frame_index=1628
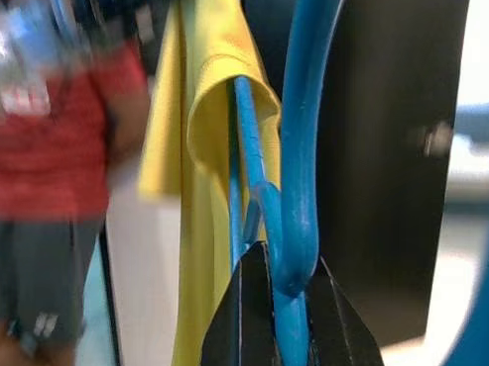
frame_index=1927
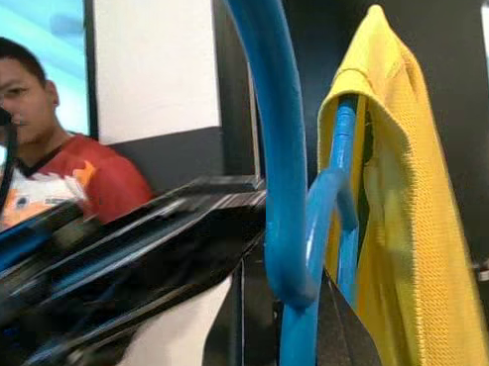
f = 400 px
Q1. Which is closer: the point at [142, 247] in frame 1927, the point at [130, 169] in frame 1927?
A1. Of the point at [142, 247] in frame 1927 and the point at [130, 169] in frame 1927, nearest the camera position is the point at [142, 247] in frame 1927.

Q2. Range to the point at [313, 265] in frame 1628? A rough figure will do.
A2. Along the camera's viewing axis, the point at [313, 265] in frame 1628 is 72 mm out.

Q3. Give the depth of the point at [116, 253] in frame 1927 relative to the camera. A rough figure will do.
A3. The camera depth at the point at [116, 253] in frame 1927 is 103 mm.

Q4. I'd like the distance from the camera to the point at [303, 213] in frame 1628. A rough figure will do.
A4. The distance between the lens and the point at [303, 213] in frame 1628 is 73 mm.

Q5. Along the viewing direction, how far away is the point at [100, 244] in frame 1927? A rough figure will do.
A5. Along the camera's viewing axis, the point at [100, 244] in frame 1927 is 105 mm out.

